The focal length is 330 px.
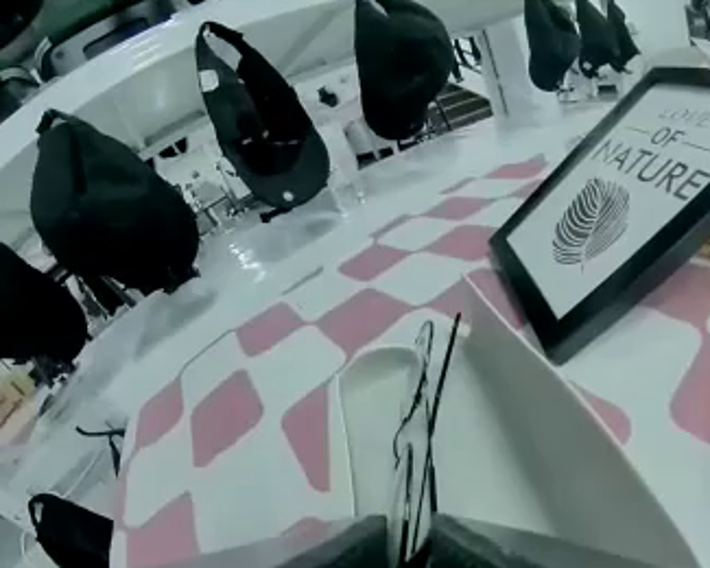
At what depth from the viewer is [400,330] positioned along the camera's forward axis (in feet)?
0.767

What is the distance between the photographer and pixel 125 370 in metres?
0.452

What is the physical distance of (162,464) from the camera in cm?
22.4

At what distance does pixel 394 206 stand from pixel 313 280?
0.718 feet

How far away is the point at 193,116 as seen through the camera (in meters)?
0.825

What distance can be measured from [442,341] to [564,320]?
0.078 metres

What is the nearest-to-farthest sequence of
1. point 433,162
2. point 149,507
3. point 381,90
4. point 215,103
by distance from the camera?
point 149,507
point 215,103
point 381,90
point 433,162

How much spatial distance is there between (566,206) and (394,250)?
195 millimetres

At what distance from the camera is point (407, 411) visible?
0.540 feet

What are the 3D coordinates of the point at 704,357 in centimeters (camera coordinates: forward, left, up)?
(10.6, -17.0, -2.7)

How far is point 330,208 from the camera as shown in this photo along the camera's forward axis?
0.703 metres

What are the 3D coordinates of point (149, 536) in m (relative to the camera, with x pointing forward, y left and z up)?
(0.164, 0.144, -0.155)

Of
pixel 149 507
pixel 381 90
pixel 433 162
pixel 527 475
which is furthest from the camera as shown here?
pixel 433 162

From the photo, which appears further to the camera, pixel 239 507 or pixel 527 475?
pixel 239 507

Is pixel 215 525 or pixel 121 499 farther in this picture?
pixel 121 499

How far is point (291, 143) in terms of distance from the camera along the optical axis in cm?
45.0

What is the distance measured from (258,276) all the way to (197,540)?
0.405 metres

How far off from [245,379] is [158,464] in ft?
0.331

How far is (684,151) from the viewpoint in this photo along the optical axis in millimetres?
127

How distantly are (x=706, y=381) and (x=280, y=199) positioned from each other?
46.1cm

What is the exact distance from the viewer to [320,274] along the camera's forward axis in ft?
1.319

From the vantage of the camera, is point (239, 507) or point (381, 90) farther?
point (381, 90)

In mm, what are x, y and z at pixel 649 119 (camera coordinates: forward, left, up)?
(165, -188, 123)
